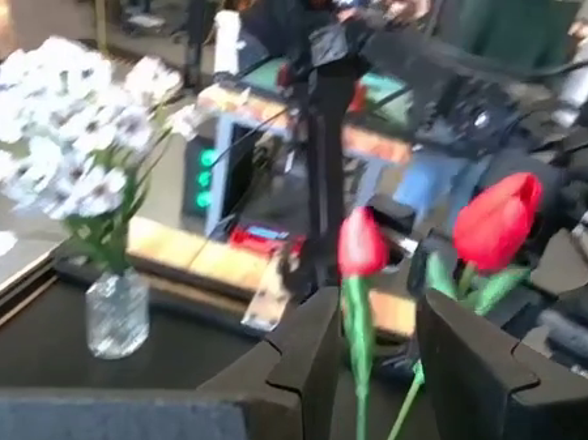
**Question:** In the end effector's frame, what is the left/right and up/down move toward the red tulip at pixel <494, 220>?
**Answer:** To line the gripper up with the red tulip at pixel <494, 220> in its own frame, it should move 0.081 m to the right and 0.024 m down.

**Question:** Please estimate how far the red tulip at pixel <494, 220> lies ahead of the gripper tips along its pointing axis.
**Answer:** Along the gripper's pointing direction, the red tulip at pixel <494, 220> lies ahead of the fingertips by 0.151 m.

